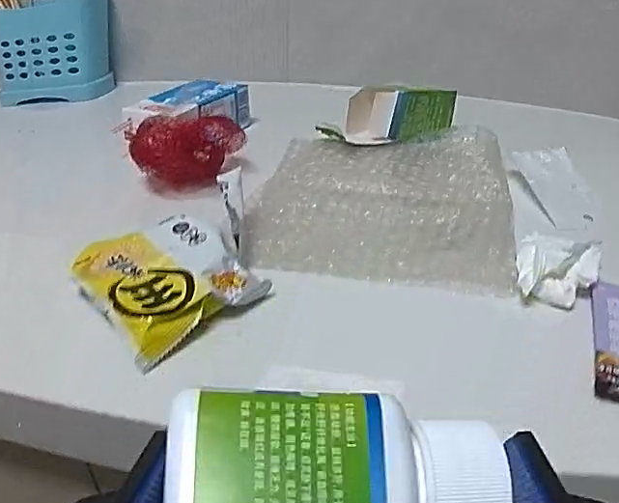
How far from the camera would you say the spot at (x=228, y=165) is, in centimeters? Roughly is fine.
Around 47 centimeters.

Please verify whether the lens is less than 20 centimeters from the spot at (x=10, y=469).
nope

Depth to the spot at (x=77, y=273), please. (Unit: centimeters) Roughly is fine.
It's 30 centimeters away.

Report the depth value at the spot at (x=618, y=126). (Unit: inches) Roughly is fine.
24 inches, roughly.

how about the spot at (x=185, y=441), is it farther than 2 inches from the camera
yep

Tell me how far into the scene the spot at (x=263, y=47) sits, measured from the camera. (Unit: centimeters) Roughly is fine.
I'd say 69 centimeters.

